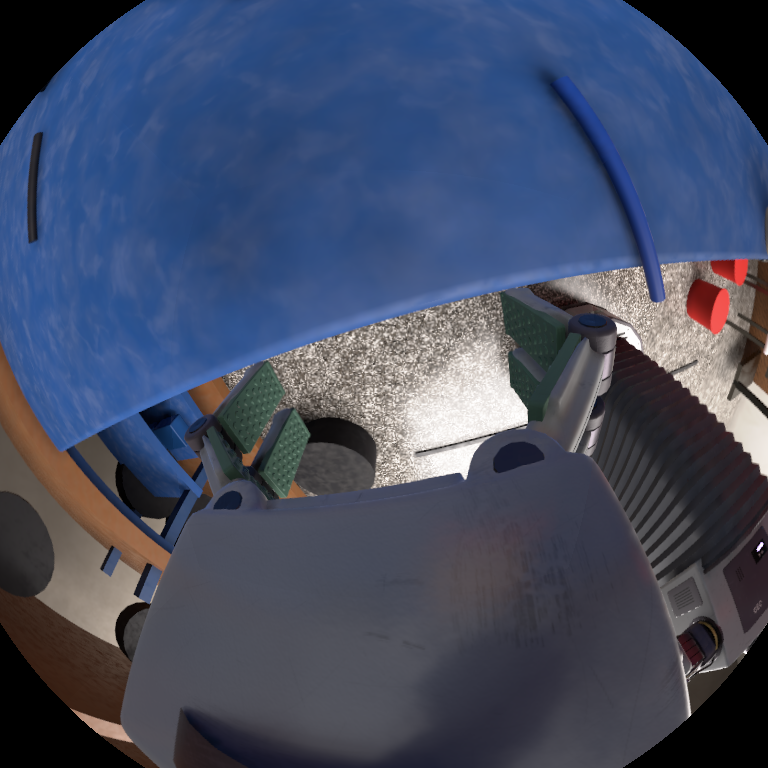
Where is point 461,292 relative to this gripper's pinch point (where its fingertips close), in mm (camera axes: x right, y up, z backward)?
(45, 52, -31)

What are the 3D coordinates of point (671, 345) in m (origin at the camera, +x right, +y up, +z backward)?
(1.770, 0.237, -0.990)

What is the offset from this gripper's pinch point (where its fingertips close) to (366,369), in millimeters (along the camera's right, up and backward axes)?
(-79, 56, -1030)

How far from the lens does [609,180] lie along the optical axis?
0.103 m

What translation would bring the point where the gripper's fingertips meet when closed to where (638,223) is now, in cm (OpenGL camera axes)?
(17.2, 10.5, 2.4)

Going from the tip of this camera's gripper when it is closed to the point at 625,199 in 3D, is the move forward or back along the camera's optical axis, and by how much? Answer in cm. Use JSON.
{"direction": "back", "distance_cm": 2.9}

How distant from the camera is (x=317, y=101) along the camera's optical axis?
94 millimetres

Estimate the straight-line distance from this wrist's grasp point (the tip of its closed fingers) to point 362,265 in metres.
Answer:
0.071

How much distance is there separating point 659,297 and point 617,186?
9.4 centimetres

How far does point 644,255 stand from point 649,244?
11mm

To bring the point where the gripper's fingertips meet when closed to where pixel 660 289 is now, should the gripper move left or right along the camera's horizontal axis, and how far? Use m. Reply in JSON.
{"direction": "right", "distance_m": 0.212}

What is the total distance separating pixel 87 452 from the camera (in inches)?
55.36

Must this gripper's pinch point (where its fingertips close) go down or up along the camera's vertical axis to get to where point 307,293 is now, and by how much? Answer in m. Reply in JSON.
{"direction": "up", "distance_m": 0.051}

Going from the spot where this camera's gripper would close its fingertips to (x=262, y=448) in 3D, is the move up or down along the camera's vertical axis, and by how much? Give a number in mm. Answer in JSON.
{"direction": "down", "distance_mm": 36}

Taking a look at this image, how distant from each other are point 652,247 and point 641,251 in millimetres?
10

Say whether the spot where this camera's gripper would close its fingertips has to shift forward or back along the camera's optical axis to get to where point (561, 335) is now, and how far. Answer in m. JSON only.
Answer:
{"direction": "back", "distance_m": 0.060}

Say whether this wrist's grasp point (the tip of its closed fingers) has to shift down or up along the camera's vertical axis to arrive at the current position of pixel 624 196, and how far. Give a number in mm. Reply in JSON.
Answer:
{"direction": "up", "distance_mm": 120}

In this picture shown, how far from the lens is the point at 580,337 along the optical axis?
60mm

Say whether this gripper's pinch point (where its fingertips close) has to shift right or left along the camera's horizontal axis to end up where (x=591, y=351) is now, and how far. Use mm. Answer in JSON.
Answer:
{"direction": "right", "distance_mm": 52}

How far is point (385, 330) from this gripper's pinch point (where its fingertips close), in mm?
957
